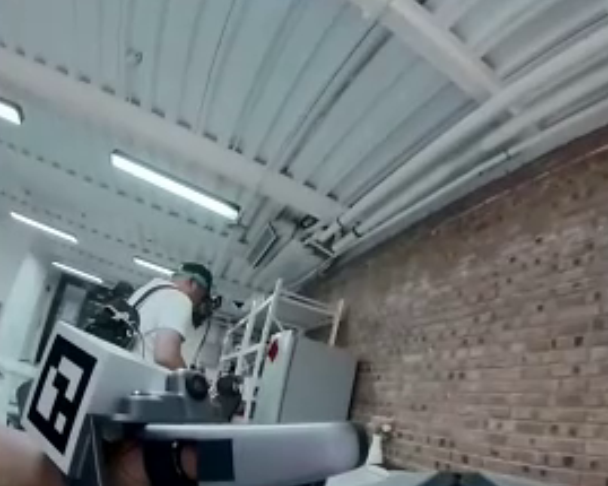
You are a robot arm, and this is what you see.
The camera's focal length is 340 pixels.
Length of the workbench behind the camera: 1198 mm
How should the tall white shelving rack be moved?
Empty it first, then have two people hold it by its uprights and keep it level.
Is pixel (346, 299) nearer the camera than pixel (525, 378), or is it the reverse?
The closer one is pixel (525, 378).
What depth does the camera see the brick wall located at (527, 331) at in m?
1.31 meters, roughly.
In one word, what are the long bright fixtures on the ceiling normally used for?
Lighting
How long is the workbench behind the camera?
The workbench behind the camera is 1198 mm long.
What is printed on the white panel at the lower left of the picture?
A black square marker pattern
